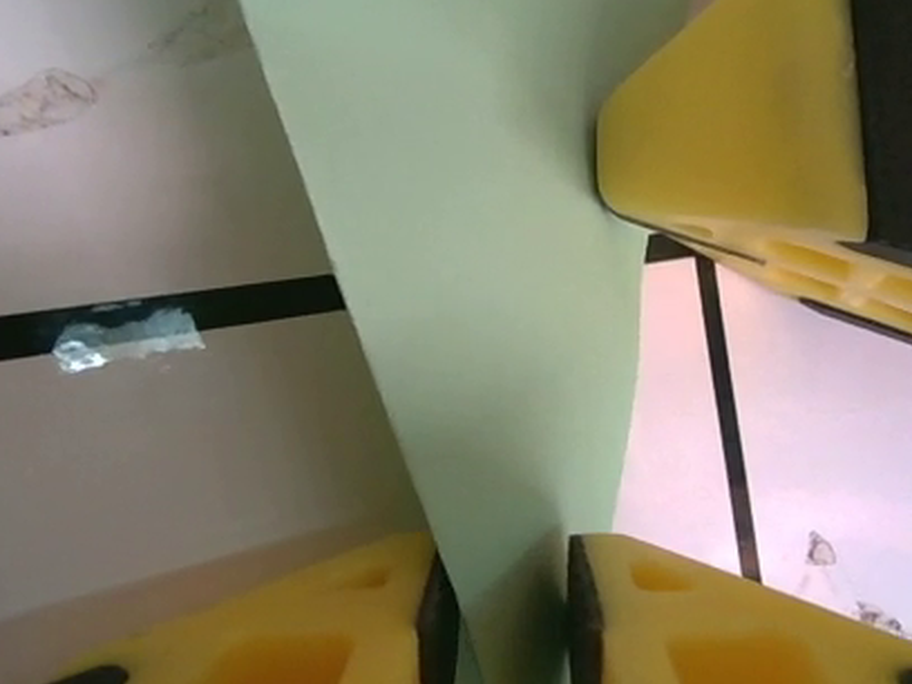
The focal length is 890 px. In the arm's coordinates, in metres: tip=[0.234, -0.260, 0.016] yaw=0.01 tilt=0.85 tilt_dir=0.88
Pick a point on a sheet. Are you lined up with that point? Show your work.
Sheet: pixel (463, 45)
Where the gripper would land if lowered vertically: (496, 568)
Offset right in the picture ≈ -0.004 m
Offset up in the picture ≈ 0.059 m
Picture right, in the arm's axes = (cos(yaw), sin(yaw)) = (cos(0.01), sin(0.01)) = (1.000, 0.010)
Picture up, in the arm's axes = (-sin(yaw), cos(yaw)) = (-0.010, 1.000)
Move = offset right · picture right + offset up · picture up = -0.004 · (1.000, 0.010) + 0.059 · (-0.010, 1.000) = (-0.005, 0.059) m
Target = tip + move = (0.234, -0.260) + (-0.005, 0.059) = (0.229, -0.201) m
Distance to move = √((-0.005)² + 0.059²) = 0.059 m
Lined up (within 0.02 m)? 0.059 ≥ 0.02, so no
